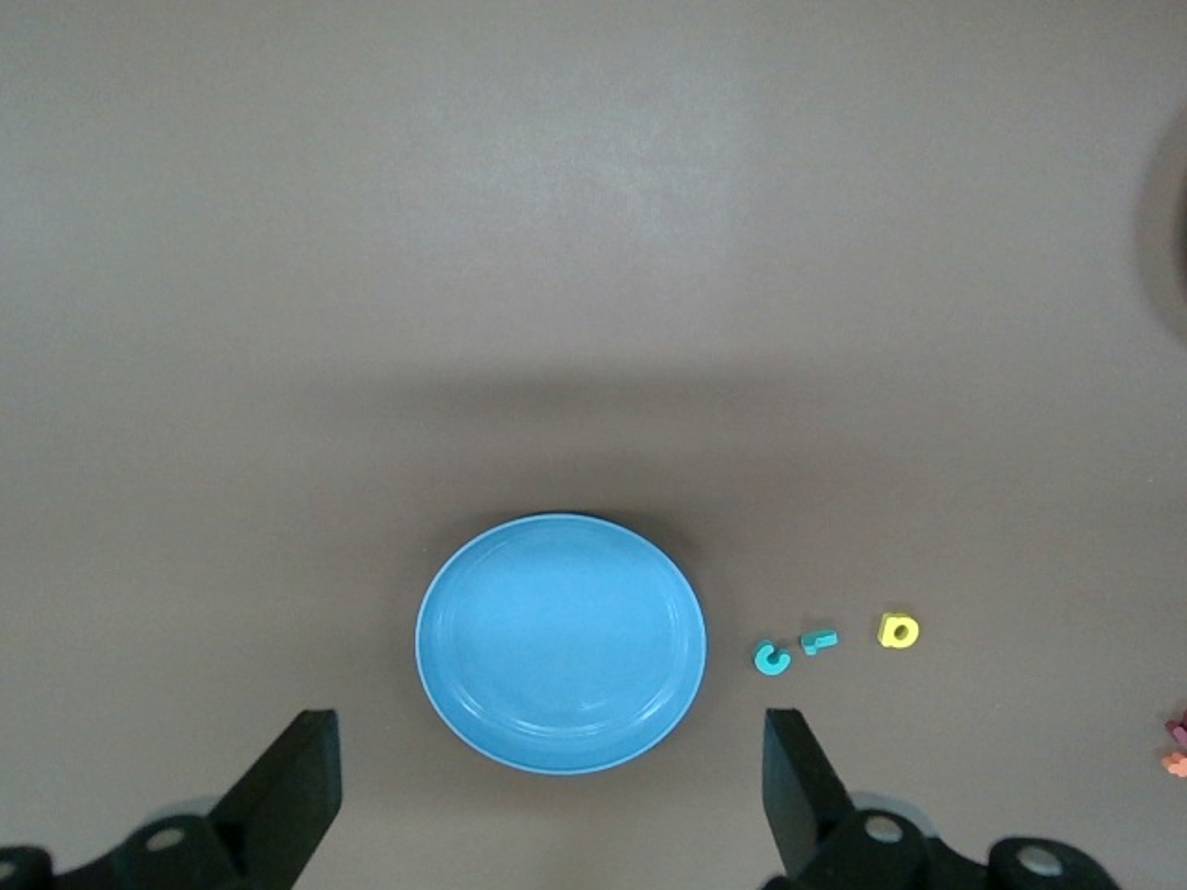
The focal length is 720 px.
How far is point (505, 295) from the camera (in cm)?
45.3
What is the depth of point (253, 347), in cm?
46.1
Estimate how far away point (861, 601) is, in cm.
50.8
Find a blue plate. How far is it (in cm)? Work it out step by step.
Pixel: (559, 625)
Edge pixels: (416, 644), (705, 644)
Apparent span = 705 − 416 = 289 px
Real span ≈ 19.7 cm
Depth = focal length × real span / apparent span = 720 × 19.7 / 289 = 49.1 cm
